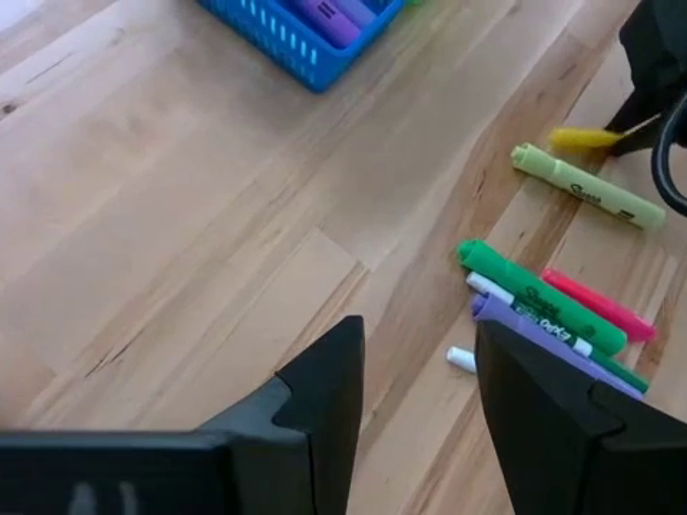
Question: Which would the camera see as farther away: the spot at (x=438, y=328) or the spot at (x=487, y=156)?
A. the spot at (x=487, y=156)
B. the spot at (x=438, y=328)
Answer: A

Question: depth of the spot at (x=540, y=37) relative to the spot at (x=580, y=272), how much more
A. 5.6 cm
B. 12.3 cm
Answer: A

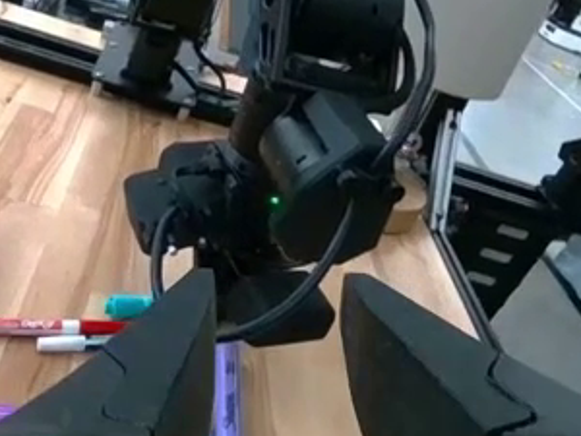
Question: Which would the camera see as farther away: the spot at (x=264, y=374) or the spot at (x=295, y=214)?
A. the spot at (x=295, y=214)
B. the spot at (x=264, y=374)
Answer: B

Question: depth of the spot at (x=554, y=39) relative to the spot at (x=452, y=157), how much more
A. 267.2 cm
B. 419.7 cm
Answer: B

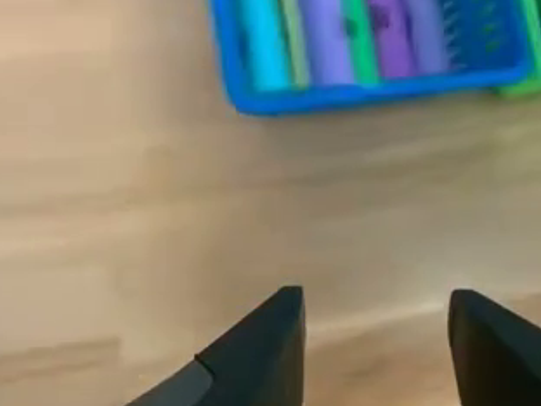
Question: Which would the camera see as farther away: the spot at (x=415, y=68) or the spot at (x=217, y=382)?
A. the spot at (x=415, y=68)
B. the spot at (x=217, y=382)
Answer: A

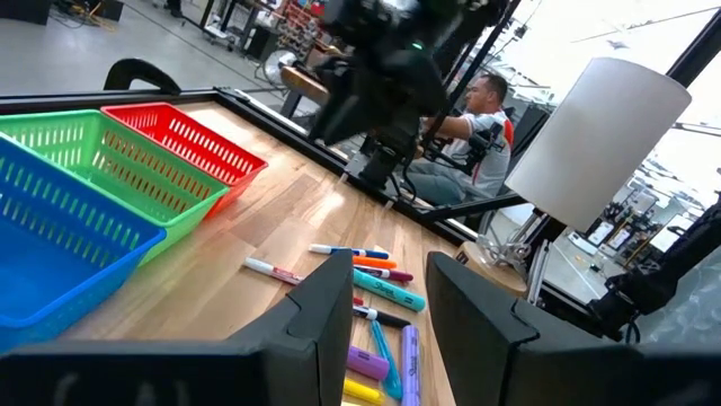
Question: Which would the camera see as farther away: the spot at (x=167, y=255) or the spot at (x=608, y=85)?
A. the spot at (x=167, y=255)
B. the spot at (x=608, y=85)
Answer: B

